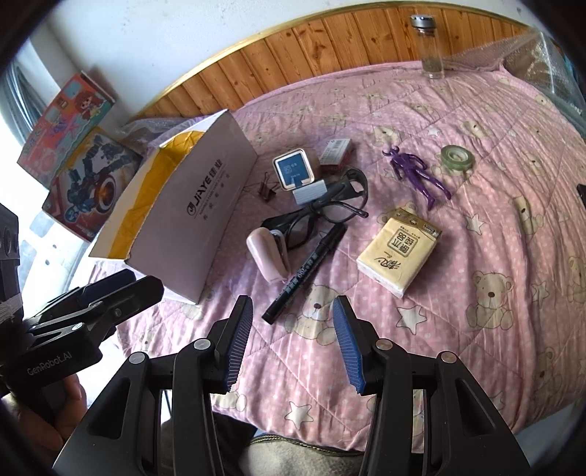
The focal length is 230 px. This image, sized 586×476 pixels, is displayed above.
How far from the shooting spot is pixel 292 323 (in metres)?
0.218

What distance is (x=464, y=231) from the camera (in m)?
0.185

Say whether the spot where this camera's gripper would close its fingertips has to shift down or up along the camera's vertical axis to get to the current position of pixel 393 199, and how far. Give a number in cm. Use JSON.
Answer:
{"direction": "up", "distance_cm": 8.9}

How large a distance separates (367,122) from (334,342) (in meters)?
0.372

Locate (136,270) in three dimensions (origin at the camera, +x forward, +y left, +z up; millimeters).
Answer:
(204, 167, -30)

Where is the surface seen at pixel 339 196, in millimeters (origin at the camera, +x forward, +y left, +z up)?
(240, -54, 51)

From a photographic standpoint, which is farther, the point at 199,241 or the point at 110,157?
the point at 110,157

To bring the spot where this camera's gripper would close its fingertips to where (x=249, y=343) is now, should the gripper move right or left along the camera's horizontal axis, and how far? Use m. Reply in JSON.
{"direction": "left", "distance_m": 0.044}

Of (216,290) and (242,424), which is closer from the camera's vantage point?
(242,424)

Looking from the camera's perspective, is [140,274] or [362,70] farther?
[362,70]

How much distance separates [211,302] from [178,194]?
145 millimetres

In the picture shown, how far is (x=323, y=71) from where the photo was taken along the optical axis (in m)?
0.549

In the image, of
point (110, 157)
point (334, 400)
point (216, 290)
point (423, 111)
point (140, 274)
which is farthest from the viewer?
point (110, 157)

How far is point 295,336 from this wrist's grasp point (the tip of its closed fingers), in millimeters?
97

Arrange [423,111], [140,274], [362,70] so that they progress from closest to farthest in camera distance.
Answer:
[140,274]
[423,111]
[362,70]

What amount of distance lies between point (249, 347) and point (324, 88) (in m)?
0.643

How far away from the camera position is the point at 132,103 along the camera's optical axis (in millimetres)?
691

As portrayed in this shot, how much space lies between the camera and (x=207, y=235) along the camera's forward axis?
1.005 feet

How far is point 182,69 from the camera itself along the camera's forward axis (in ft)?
1.882

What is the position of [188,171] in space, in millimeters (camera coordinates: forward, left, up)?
(270, 135, 95)

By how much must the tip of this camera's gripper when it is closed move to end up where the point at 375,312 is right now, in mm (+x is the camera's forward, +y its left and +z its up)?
(60, -78, -27)

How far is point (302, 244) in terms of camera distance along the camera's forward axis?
26.7 cm

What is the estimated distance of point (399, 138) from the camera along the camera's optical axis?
0.298 metres

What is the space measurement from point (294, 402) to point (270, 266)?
139 mm

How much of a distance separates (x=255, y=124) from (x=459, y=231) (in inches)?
21.39

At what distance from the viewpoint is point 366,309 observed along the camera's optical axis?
195mm

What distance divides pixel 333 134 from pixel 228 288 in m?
0.314
